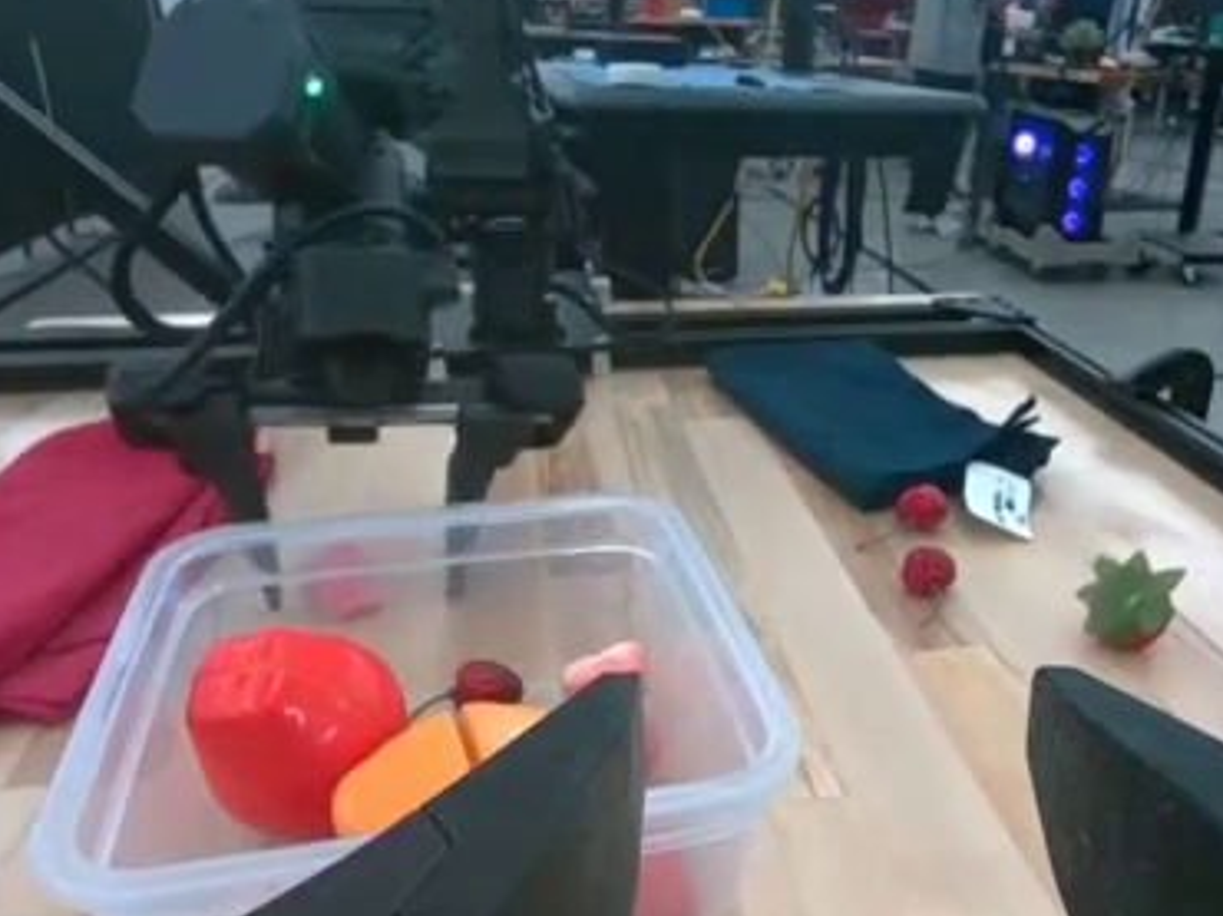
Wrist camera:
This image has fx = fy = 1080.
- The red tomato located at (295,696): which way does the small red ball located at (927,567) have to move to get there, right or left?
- left
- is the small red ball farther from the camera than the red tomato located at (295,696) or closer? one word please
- farther
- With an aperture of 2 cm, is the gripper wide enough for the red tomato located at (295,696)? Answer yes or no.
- no
